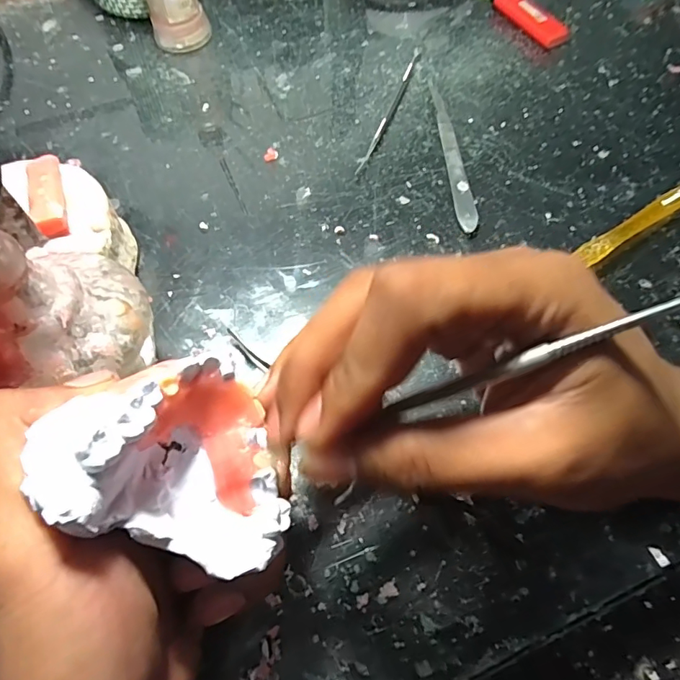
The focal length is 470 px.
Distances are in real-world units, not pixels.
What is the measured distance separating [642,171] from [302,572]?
0.316 metres

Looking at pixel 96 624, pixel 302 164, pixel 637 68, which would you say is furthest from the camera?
pixel 637 68

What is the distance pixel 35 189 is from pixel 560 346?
24.8 centimetres

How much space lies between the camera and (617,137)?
0.320 m

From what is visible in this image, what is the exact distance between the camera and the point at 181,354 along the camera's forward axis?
0.247m

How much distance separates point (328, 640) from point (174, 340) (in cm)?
15.8

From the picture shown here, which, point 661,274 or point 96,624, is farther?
point 661,274

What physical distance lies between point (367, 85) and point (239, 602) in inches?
13.43

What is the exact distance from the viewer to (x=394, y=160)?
12.39 inches

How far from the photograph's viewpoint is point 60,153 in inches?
12.51

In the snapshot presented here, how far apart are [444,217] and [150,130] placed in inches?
8.33

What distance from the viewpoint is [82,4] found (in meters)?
0.398

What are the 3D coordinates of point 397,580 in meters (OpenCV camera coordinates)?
(0.024, 0.101, 0.198)

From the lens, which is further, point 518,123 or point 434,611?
point 518,123

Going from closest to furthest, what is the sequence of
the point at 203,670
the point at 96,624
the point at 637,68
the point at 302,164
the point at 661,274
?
the point at 96,624, the point at 203,670, the point at 661,274, the point at 302,164, the point at 637,68

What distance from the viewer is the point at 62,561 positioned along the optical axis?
0.364 feet

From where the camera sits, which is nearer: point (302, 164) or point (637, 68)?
point (302, 164)

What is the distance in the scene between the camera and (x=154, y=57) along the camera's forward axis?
0.365 metres

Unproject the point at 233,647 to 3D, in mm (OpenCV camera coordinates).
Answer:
(-42, 121, 186)

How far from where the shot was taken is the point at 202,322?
256 millimetres

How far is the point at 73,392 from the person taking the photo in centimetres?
13.4

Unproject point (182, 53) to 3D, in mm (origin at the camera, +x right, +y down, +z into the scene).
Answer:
(-122, -222, 367)

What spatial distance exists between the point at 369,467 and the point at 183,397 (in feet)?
0.187
